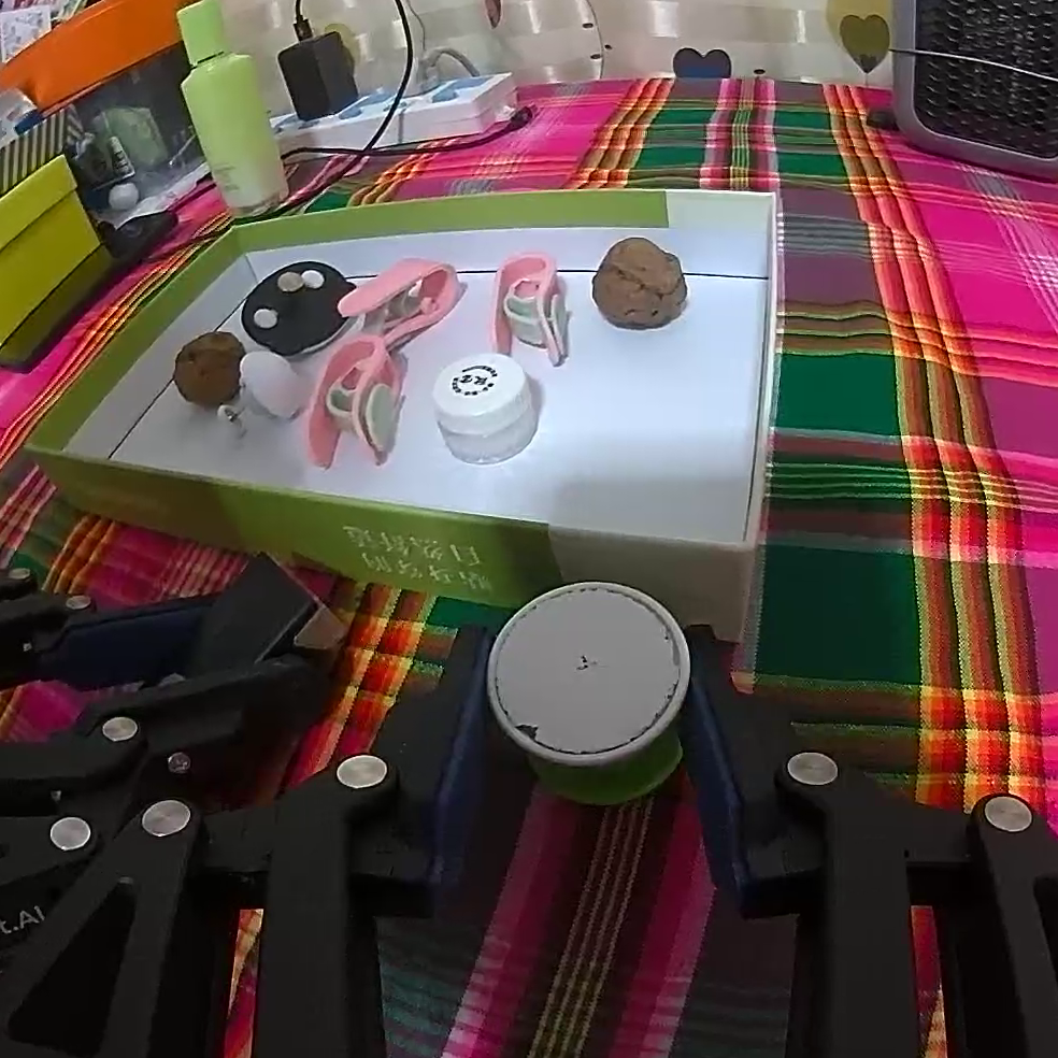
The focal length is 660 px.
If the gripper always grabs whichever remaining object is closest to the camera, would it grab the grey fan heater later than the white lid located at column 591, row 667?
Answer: yes
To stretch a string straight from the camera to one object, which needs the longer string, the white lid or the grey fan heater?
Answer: the grey fan heater
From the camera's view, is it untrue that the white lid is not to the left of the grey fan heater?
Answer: yes
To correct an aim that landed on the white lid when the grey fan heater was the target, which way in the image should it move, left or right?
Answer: right
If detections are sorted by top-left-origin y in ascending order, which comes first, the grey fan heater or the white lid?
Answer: the grey fan heater
